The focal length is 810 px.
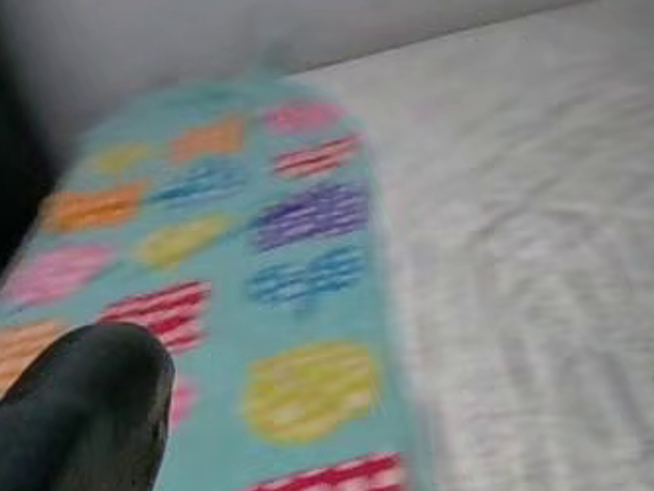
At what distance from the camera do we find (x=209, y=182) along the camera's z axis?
3.632ft

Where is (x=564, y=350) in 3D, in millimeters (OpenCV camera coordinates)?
(191, 84, 629)

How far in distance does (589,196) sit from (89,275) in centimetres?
57.8

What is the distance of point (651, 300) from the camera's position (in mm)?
651

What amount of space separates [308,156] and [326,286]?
0.341m

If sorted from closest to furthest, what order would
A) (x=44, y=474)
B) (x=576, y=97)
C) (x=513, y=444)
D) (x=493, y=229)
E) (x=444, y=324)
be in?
(x=44, y=474) < (x=513, y=444) < (x=444, y=324) < (x=493, y=229) < (x=576, y=97)

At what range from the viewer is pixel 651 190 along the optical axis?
0.807 meters

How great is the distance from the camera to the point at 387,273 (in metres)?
0.800

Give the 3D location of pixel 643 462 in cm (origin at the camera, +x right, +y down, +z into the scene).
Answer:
(21.0, 14.4, 50.8)

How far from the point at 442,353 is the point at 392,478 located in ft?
0.463

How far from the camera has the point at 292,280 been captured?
32.91 inches

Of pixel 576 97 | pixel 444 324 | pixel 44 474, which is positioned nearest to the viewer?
pixel 44 474

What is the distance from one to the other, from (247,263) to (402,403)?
1.064 feet

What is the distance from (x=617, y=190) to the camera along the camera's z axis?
82.4cm

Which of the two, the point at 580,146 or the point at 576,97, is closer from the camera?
the point at 580,146

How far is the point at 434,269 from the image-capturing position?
2.576 feet

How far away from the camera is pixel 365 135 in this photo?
3.718 feet

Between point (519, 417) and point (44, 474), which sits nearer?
point (44, 474)

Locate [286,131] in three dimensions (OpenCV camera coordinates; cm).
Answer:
(-5.7, -16.6, 120.7)

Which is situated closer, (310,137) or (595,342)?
(595,342)

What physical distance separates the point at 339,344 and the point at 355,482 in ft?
0.563

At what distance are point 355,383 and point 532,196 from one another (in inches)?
12.80

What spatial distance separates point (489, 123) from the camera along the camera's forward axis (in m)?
1.058
